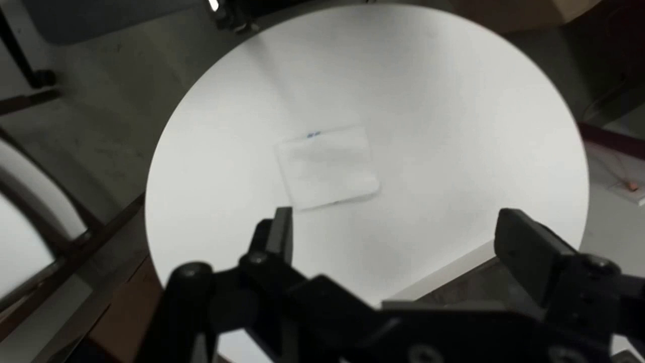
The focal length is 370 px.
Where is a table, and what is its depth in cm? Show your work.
Pixel: (484, 126)
Edge pixels: (162, 133), (588, 174)
Size in pixels = √((588 - 162)² + (174 - 133)²) = 428 px
True size ≈ 83.5 cm
Distance from the camera = focal length × true size / size in pixels = 370 × 83.5 / 428 = 72.2 cm
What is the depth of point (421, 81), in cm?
68.9
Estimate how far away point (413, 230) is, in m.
0.766
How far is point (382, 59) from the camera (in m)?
0.681
